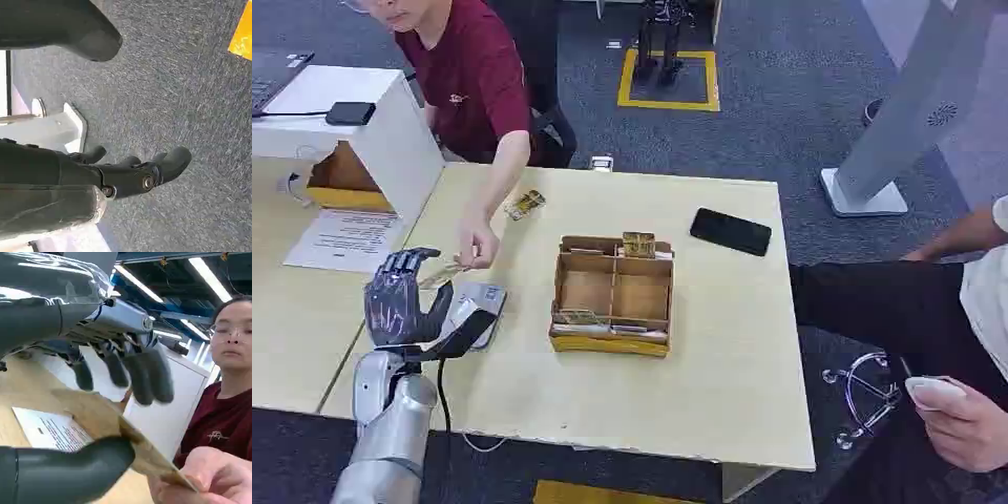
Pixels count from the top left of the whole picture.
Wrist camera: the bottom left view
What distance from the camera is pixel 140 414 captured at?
44.7cm

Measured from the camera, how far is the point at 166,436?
1.597 feet

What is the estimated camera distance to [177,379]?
0.457 m

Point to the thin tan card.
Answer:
(116, 430)

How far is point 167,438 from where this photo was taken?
0.489m
